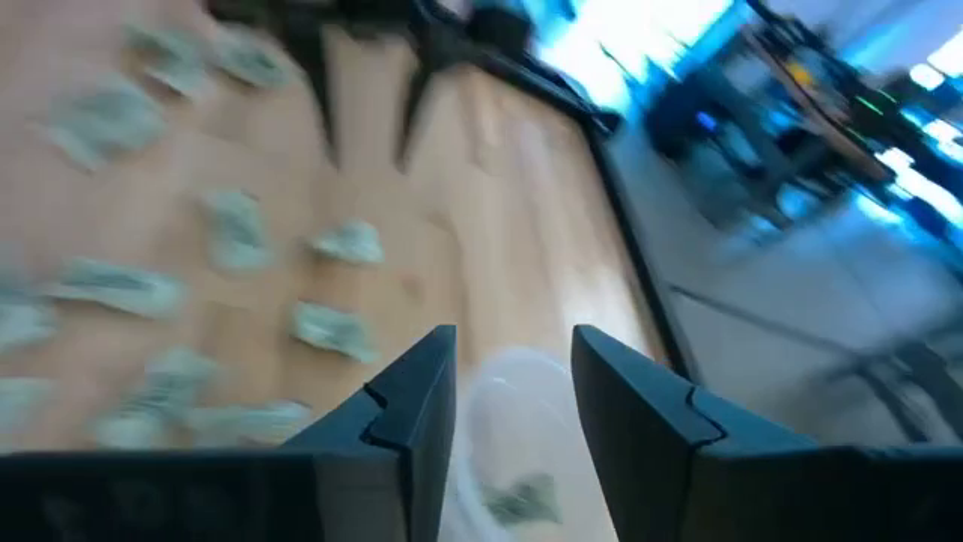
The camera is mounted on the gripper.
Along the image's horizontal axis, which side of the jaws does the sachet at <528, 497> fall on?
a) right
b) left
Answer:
a) right
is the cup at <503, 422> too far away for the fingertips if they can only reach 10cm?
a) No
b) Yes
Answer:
b) Yes
